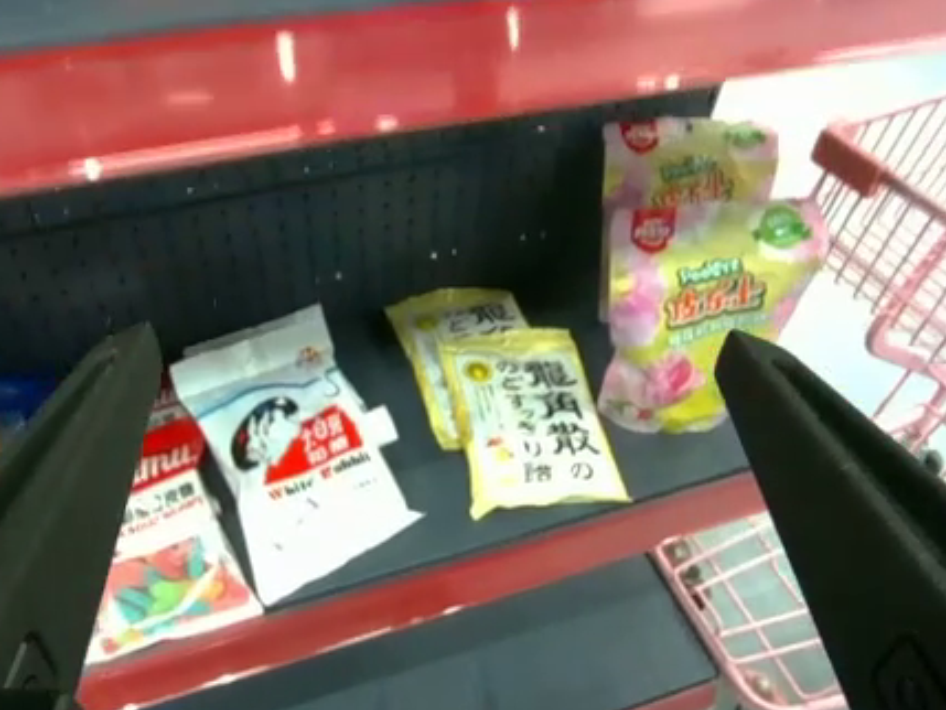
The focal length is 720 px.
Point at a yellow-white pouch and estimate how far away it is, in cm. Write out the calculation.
Position in the image: (525, 415)
Edge pixels: (462, 435), (594, 410)
Size in the image = sqrt((594 - 462)^2 + (435 - 410)^2) = 134 px
Actual size ≈ 12.3 cm
Depth = focal length * actual size / size in the image = 720 * 12.3 / 134 = 66.1 cm
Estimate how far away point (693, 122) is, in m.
0.66
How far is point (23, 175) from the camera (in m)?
0.23
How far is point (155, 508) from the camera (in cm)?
54.5
